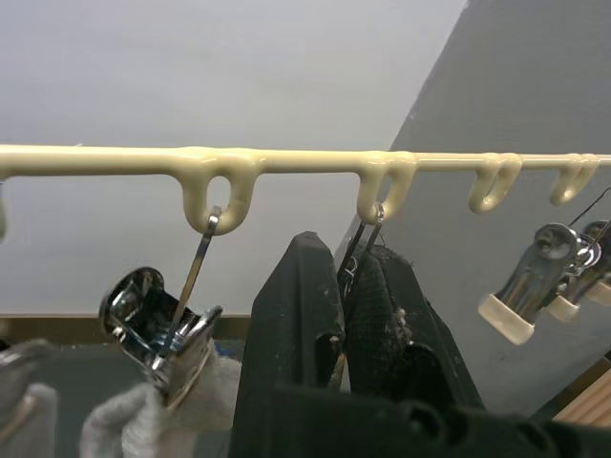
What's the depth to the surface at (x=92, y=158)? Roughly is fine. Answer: approximately 3 inches
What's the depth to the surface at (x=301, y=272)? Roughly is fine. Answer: approximately 3 inches
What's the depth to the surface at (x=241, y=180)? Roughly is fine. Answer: approximately 4 inches
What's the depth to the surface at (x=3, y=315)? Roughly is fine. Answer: approximately 29 inches
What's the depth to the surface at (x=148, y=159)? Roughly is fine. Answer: approximately 3 inches
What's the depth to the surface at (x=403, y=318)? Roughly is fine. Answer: approximately 3 inches
